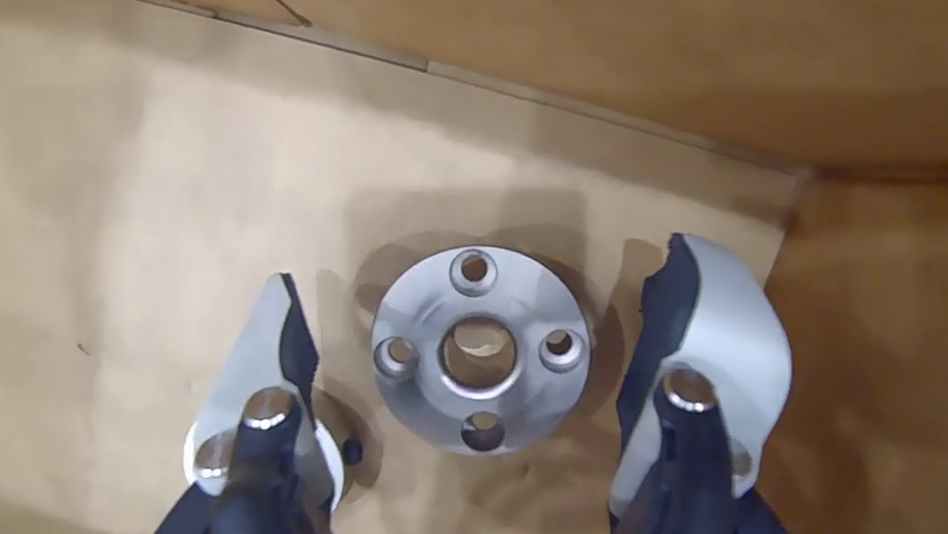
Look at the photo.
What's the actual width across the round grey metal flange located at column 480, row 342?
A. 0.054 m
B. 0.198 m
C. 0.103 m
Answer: A
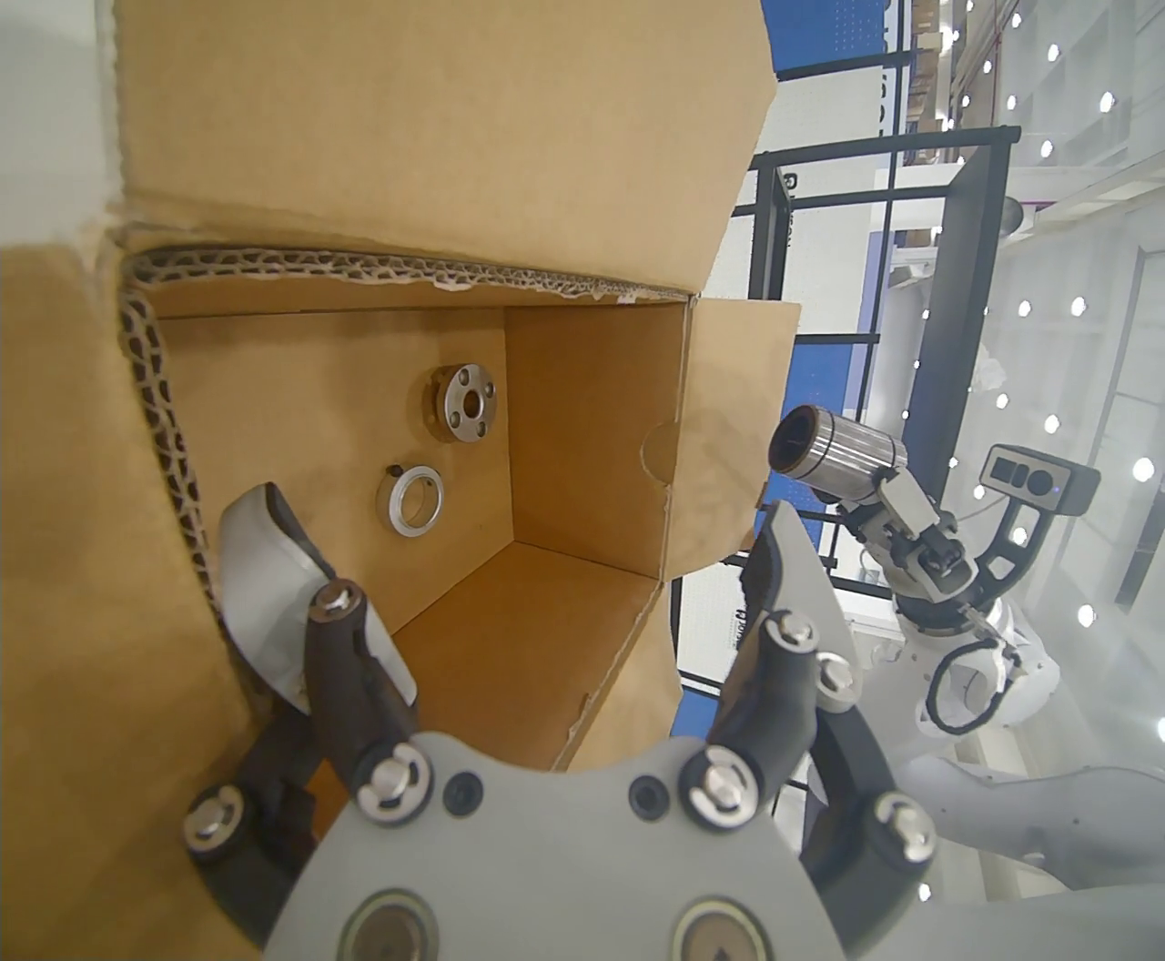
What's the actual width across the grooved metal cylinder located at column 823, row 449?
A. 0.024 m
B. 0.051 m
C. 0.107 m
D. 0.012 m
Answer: B
